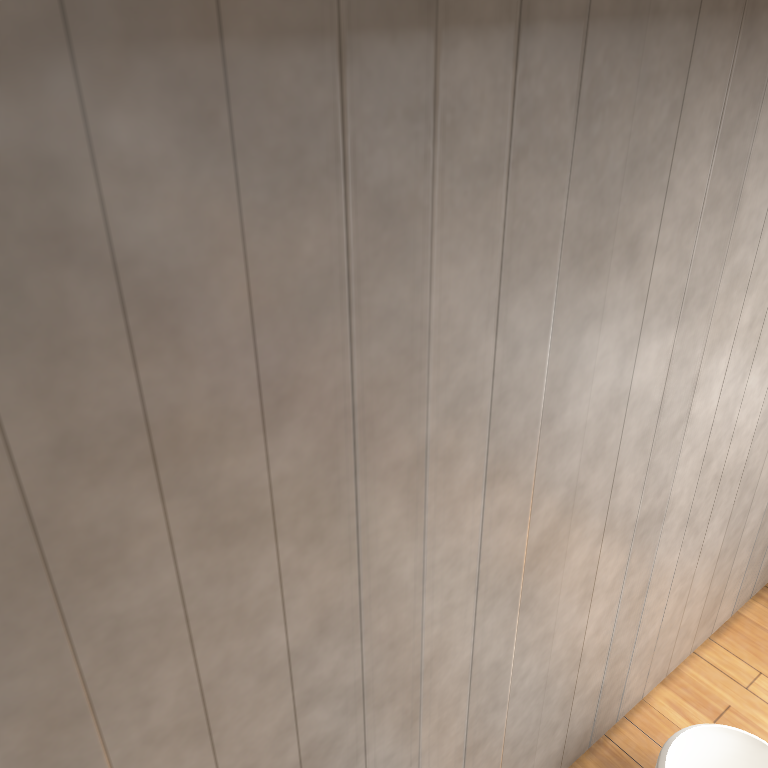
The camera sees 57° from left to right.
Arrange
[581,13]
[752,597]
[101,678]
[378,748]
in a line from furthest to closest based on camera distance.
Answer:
[752,597], [378,748], [581,13], [101,678]

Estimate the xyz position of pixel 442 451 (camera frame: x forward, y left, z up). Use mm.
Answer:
(1483, -122, -141)

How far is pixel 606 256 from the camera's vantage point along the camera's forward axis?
1.585 meters

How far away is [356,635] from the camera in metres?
1.542

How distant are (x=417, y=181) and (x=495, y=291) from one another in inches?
12.57

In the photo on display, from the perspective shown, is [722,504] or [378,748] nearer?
[378,748]

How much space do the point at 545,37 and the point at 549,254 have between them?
0.409 meters

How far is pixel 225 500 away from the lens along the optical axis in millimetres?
1167

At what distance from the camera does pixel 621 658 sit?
2.660 meters

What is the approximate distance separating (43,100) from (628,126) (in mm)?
1124

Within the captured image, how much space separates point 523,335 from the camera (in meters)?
1.505

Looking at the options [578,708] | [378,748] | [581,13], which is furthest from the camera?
[578,708]

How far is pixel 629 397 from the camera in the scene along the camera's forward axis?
1908 mm

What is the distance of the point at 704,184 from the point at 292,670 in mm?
1467

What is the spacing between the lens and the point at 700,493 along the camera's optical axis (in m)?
2.517

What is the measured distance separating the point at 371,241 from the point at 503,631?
50.34 inches

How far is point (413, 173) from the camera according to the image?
115.1cm

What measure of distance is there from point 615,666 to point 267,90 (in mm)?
2457

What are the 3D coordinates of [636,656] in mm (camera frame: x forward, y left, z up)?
(2759, -979, -1056)

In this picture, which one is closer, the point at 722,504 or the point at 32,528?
the point at 32,528

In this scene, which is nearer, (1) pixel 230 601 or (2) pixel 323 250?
(2) pixel 323 250

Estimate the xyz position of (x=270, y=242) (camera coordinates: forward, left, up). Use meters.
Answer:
(1.034, 0.165, 0.206)

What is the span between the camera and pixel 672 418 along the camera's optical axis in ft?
6.988
